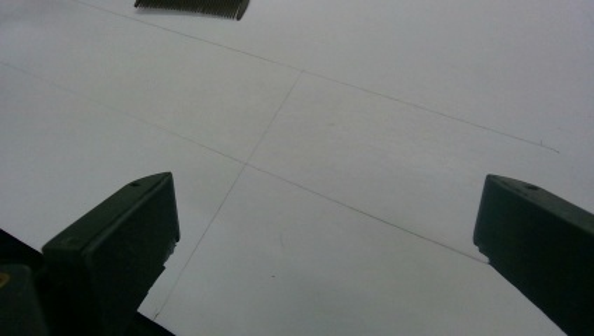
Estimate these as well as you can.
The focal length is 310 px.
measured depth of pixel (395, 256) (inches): 7.1
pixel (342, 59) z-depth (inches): 9.8
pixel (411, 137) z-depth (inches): 8.4
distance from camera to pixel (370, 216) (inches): 7.5
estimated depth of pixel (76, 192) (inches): 8.3
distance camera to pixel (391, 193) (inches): 7.7
